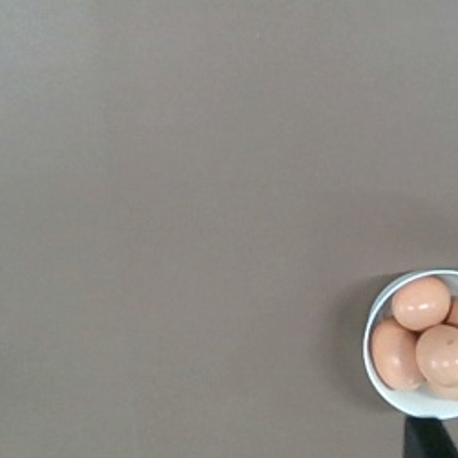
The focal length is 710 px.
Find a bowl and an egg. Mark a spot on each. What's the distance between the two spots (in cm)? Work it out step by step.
Bowl: pixel (420, 404), depth ≈ 54.1 cm
Egg: pixel (420, 303), depth ≈ 53.1 cm
Difference in the image plane ≈ 7.9 cm
Depth difference = 54.1 - 53.1 = 1.0 cm
Distance = √(difference in the image plane² + depth difference²) = √(7.9² + 1.0²) = 8.0 cm
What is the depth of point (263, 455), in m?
0.593
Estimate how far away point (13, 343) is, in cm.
57.9
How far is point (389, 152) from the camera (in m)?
0.564
